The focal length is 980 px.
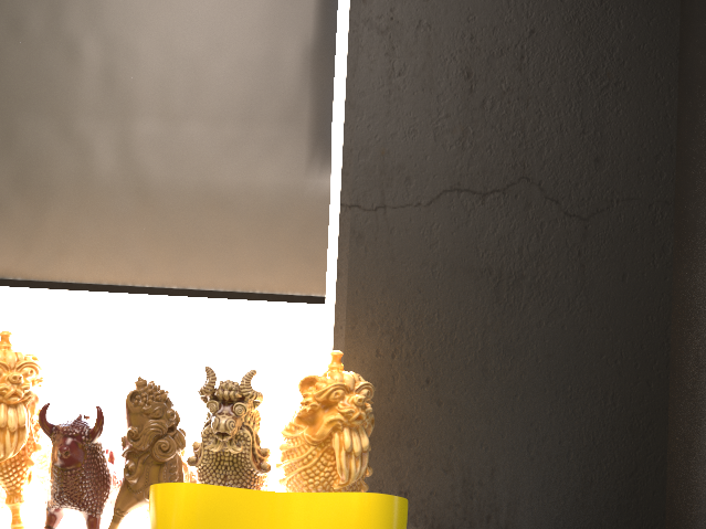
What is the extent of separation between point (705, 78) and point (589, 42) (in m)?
0.45

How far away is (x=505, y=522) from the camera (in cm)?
345

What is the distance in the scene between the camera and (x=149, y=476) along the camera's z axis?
3036mm

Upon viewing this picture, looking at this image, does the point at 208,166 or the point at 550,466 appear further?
the point at 208,166

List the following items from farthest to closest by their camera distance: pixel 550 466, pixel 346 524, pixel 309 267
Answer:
1. pixel 309 267
2. pixel 550 466
3. pixel 346 524

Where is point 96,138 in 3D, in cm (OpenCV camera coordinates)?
(-99, -49, 371)

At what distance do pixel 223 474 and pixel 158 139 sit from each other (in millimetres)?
1341

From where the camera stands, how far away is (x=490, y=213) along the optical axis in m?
3.46

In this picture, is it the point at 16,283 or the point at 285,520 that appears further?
the point at 16,283

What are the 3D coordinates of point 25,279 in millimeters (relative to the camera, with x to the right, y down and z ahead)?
(-1266, 61, 3711)

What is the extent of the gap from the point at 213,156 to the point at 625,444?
1797 mm

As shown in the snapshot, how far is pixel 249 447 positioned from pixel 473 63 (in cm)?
154

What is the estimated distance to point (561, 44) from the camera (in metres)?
3.46

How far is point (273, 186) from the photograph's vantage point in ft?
12.1

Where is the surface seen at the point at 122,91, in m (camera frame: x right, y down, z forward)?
(-0.90, -0.67, 3.71)

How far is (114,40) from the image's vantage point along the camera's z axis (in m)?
3.71

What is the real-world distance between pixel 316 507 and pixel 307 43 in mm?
1917

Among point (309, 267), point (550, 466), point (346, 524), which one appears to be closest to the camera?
point (346, 524)

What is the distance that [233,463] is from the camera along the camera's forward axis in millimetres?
3081

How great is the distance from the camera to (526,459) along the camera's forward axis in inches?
136

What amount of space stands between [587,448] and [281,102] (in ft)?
5.45

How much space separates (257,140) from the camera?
3698 mm

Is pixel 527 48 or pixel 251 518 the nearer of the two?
pixel 251 518
